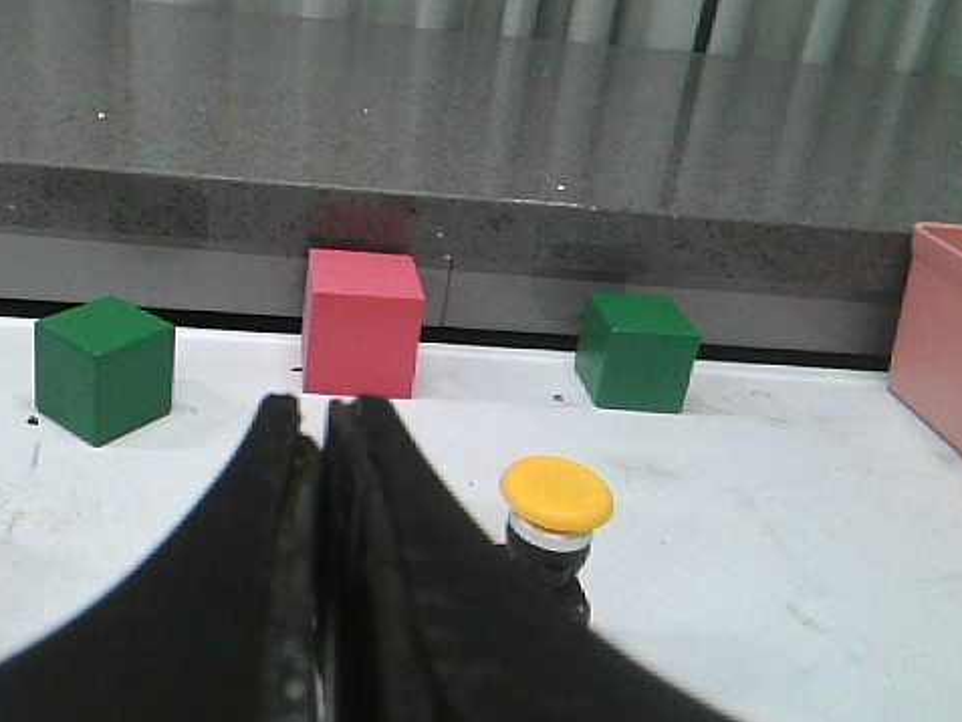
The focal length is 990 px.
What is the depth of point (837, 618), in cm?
40.1
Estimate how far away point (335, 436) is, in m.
0.113
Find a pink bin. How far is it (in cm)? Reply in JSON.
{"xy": [936, 341], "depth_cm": 54.7}
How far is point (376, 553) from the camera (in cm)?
8.5
